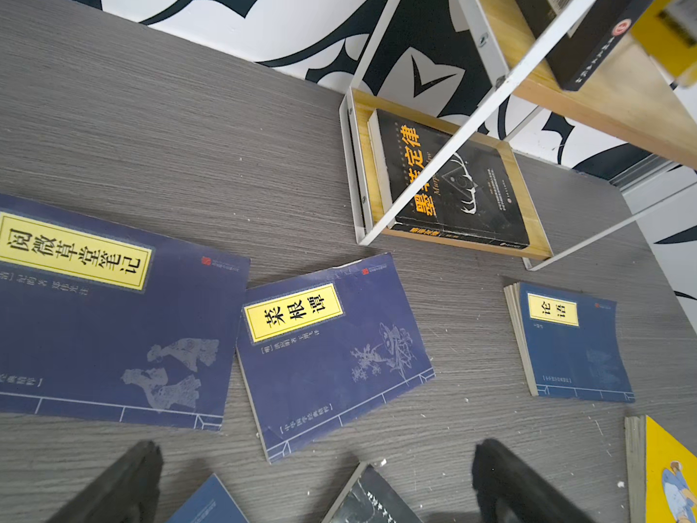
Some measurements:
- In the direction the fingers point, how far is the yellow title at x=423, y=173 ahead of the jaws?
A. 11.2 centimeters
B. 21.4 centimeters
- B.
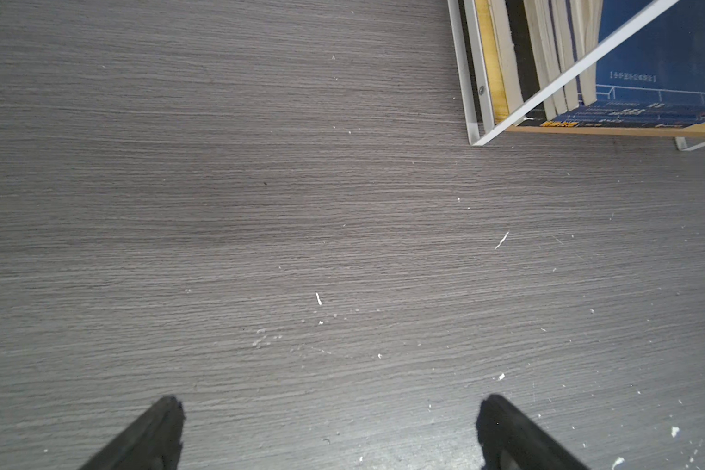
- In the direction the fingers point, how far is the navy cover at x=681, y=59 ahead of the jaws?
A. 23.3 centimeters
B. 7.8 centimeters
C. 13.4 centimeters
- A.
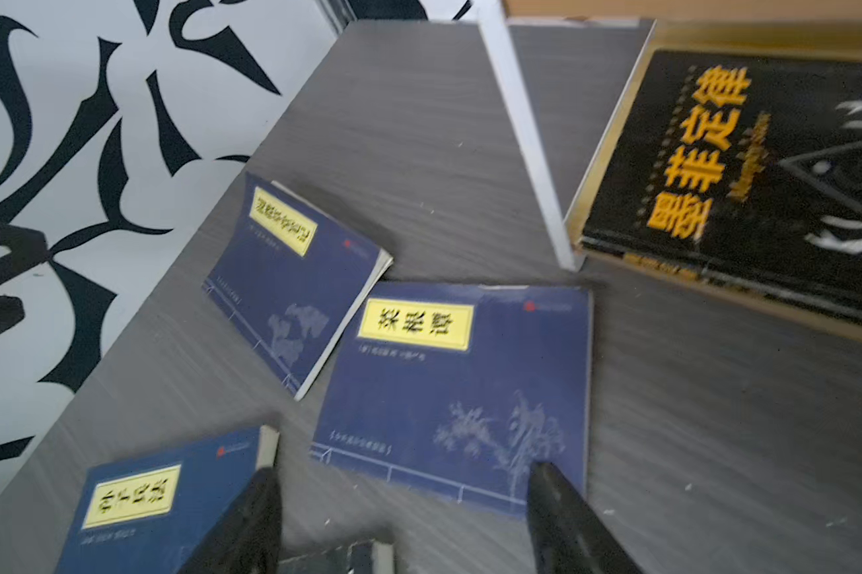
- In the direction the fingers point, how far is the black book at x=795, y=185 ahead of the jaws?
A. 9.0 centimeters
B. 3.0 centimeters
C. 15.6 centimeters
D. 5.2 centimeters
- C.
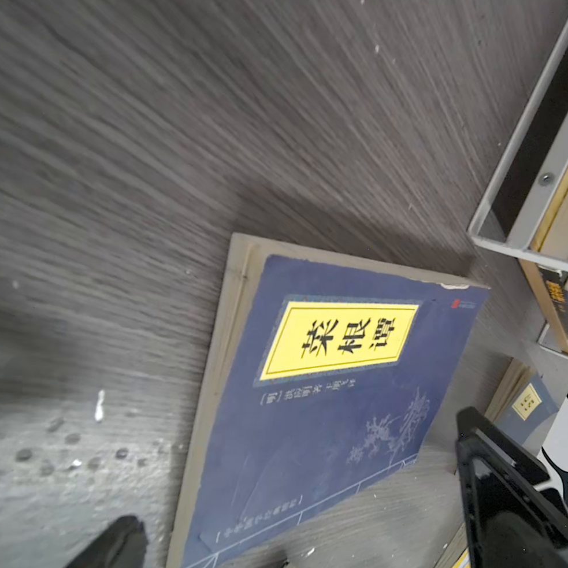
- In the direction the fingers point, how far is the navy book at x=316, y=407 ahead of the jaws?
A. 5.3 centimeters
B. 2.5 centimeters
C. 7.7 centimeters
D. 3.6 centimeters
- C.
